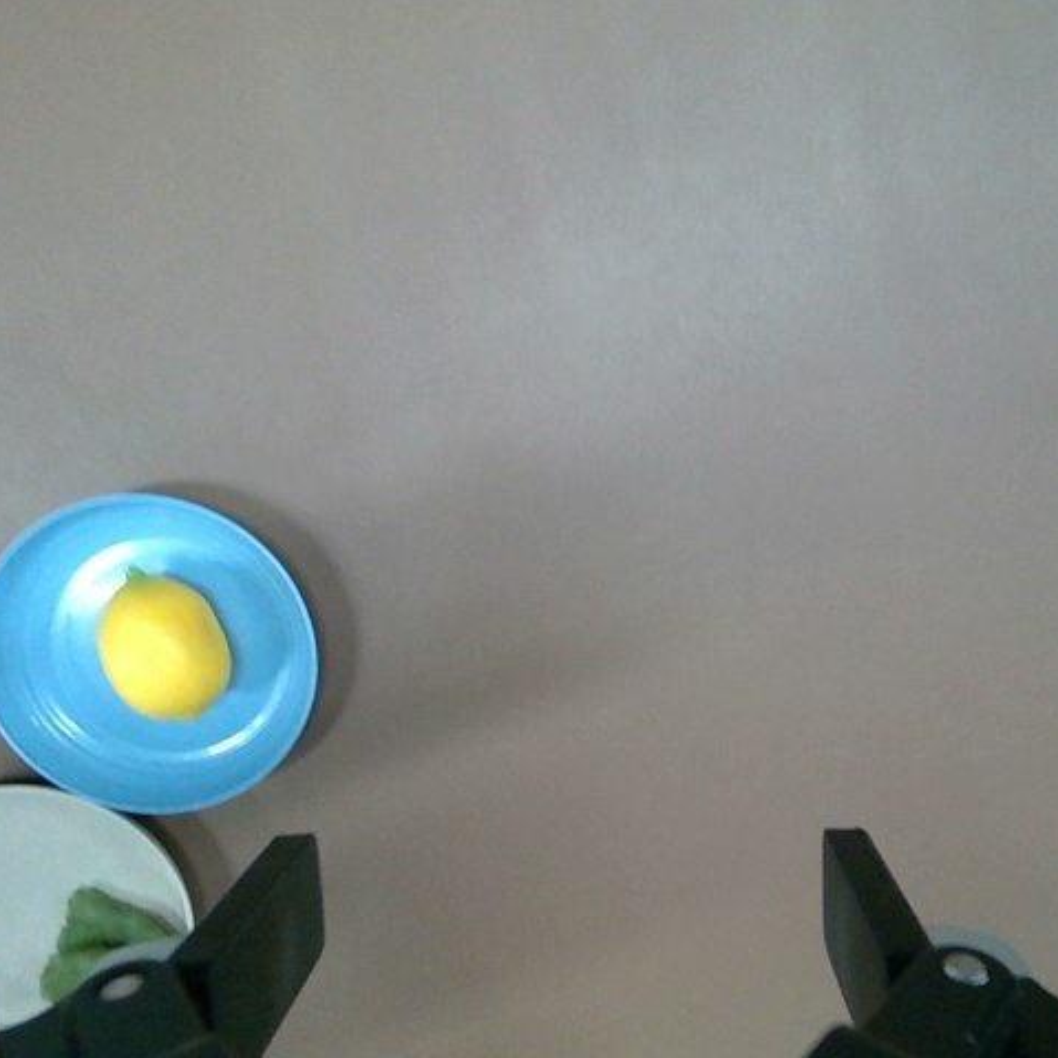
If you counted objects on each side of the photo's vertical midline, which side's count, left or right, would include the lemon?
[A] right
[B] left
B
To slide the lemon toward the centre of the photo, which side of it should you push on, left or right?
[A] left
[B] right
A
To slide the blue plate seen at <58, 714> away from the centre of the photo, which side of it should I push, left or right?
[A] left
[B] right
B
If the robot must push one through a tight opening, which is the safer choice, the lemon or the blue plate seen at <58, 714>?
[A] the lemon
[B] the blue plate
A
